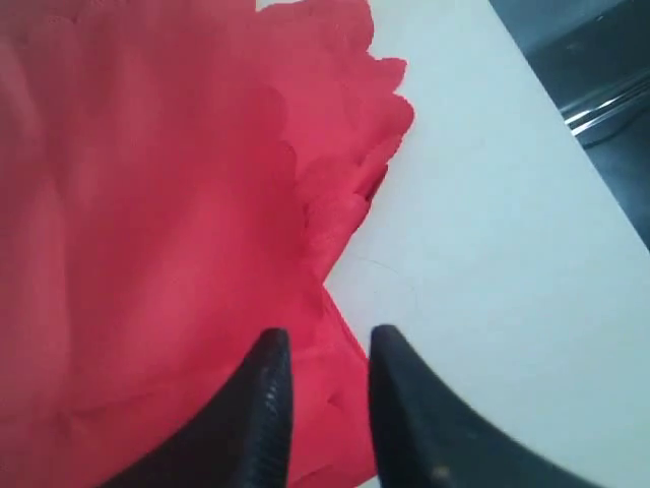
point (523, 172) observed depth: 10.9 inches
point (118, 369) observed depth: 10.9 inches
point (616, 359) observed depth: 10.2 inches
